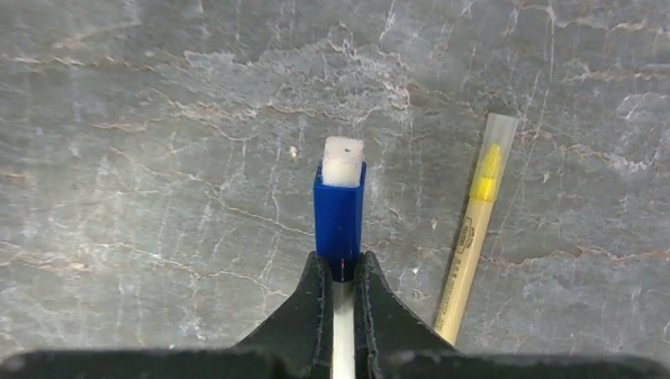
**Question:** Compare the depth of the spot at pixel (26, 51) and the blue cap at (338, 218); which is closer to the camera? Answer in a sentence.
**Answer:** Between the blue cap at (338, 218) and the spot at pixel (26, 51), the nearer to the camera turns out to be the blue cap at (338, 218).

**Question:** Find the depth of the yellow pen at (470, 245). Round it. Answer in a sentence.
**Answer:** Looking through the camera, the yellow pen at (470, 245) is about 0.22 m away.

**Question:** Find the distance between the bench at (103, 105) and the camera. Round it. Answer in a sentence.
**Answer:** The distance from the camera to the bench at (103, 105) is 0.21 m.

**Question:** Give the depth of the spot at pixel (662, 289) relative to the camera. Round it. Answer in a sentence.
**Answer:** In this image, the depth of the spot at pixel (662, 289) is roughly 0.24 m.

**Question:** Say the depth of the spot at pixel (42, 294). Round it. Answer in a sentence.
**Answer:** The estimated depth of the spot at pixel (42, 294) from the camera is 0.22 m.

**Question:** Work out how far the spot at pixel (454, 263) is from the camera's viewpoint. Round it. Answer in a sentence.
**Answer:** The spot at pixel (454, 263) is at a depth of 0.22 m.

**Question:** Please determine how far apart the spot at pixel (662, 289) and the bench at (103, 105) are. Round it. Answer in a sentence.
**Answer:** Taking depth into account, the spot at pixel (662, 289) and the bench at (103, 105) are 0.28 m apart.

